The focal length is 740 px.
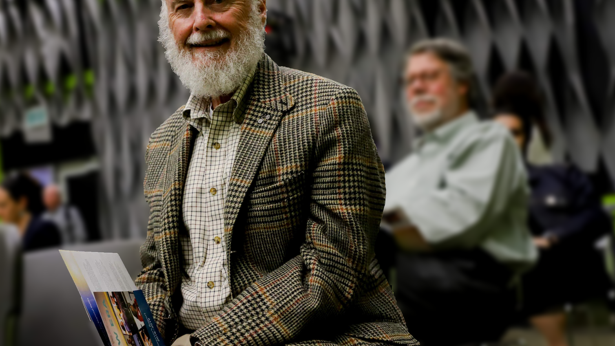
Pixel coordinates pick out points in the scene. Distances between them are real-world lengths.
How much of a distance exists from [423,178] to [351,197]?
1465 millimetres

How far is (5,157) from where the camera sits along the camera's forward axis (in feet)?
26.5

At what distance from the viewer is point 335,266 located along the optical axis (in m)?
1.07

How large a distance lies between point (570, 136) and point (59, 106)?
16.1ft

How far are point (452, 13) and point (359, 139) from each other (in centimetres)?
455

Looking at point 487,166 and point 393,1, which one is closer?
point 487,166

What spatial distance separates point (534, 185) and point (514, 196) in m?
0.98

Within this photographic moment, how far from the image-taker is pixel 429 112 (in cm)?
254

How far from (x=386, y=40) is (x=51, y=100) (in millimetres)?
3713

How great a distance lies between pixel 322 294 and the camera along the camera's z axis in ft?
3.45

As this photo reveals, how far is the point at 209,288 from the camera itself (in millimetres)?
1125

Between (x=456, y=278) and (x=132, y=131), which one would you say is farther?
(x=132, y=131)

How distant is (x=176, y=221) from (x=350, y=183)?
11.1 inches

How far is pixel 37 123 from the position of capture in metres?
7.65

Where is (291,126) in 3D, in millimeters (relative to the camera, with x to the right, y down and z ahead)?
(-24, -71, 1127)

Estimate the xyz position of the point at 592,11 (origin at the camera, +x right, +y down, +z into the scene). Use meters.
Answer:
(1.93, -1.10, 5.07)

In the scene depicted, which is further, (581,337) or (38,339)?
(581,337)

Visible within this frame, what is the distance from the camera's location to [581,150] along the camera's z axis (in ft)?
17.0

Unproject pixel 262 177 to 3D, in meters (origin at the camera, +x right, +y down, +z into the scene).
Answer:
(-0.07, 0.01, 1.10)

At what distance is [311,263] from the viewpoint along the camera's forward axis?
1.08 meters

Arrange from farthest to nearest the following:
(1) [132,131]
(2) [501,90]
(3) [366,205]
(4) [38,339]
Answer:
(1) [132,131] → (2) [501,90] → (4) [38,339] → (3) [366,205]

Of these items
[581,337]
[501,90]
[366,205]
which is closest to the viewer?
[366,205]

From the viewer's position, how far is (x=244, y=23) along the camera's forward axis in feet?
3.76
